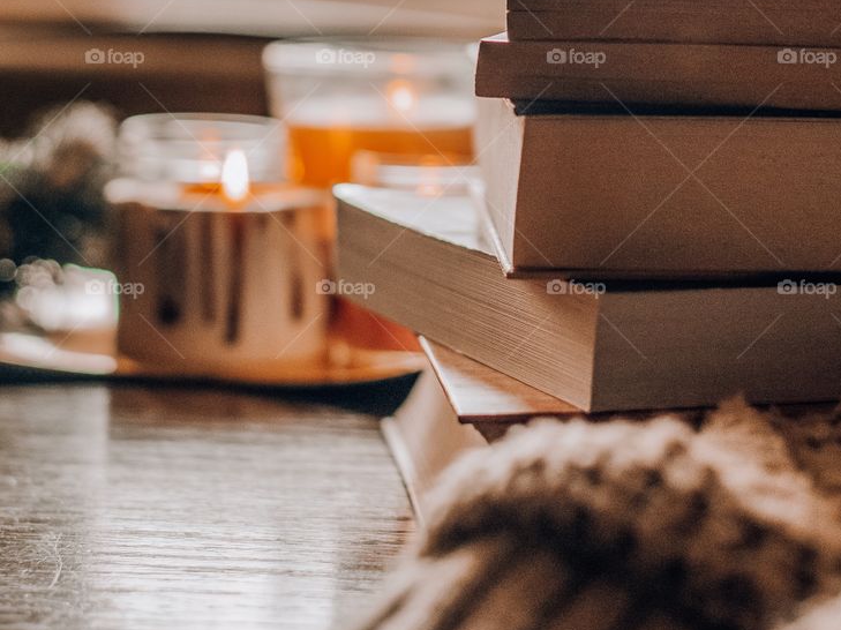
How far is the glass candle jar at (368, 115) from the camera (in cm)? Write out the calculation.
Opposite edges: (271, 114), (473, 114)
Actual size ≈ 6.0 cm
Apparent size = 473 − 271 = 202 px
Focal length ≈ 3130 px
Distance from the camera = focal length × actual size ÷ apparent size = 3130 × 6.0 ÷ 202 = 93.0 cm
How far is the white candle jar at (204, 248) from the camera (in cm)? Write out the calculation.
Opposite edges: (221, 117), (221, 380)
Actual size ≈ 7.0 cm
Apparent size = 380 − 117 = 263 px
Distance from the camera = focal length × actual size ÷ apparent size = 3130 × 7.0 ÷ 263 = 83.3 cm
